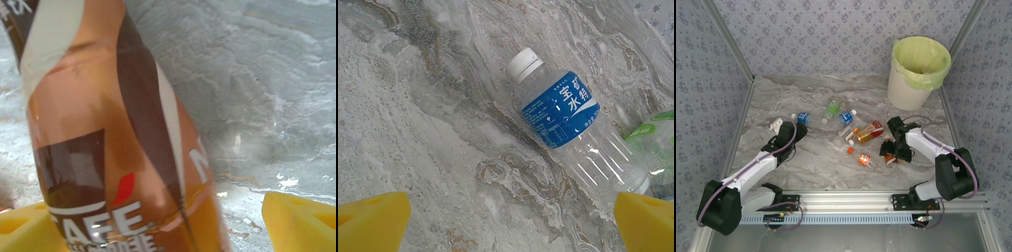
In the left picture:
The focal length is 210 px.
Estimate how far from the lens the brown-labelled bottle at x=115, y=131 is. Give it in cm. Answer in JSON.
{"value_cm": 5.7}
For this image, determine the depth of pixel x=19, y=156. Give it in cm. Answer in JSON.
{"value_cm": 11.4}
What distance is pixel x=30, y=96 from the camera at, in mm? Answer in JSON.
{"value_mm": 59}
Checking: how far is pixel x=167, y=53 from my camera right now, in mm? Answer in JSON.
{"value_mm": 85}
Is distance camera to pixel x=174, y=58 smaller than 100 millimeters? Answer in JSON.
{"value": true}
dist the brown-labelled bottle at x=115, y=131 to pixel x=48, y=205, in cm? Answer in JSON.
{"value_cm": 3.2}
